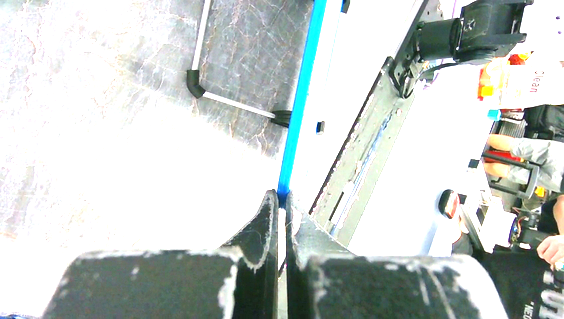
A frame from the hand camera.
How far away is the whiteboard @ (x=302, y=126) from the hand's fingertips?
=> Approximately 38 mm.
